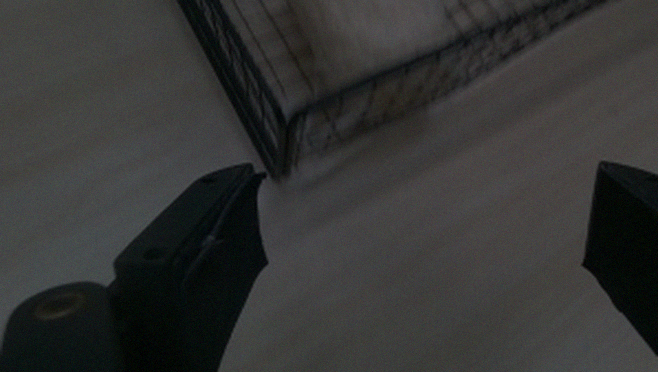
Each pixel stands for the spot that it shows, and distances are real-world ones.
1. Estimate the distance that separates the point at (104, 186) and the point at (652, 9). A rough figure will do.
That's roughly 326 millimetres.
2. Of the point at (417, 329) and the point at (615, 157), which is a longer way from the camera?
My answer is the point at (615, 157).
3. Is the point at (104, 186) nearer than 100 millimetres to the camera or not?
No
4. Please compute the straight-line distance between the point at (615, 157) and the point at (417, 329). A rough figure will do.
About 146 millimetres.
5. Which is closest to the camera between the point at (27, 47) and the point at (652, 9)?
The point at (27, 47), by the look of it.
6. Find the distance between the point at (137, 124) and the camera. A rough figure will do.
Somewhere near 219 millimetres.
